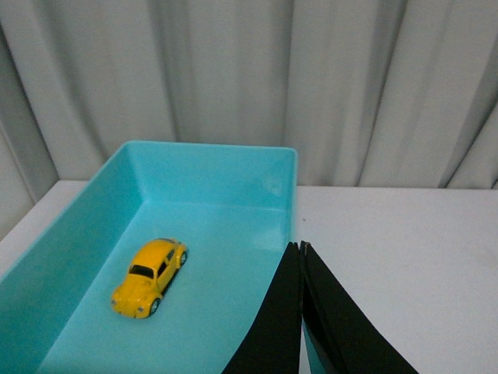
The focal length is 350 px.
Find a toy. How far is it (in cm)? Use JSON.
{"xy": [154, 265], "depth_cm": 36.3}
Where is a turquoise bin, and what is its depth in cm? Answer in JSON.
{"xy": [141, 186], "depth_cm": 50.8}
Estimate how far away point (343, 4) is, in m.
0.396
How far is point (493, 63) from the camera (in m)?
0.438
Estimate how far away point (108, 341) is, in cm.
33.5
